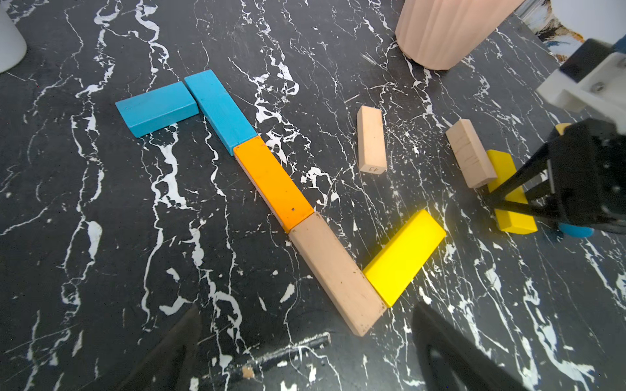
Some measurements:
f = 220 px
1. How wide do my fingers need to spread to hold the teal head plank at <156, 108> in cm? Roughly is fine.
3 centimeters.
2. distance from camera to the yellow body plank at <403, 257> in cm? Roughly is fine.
18 centimeters.
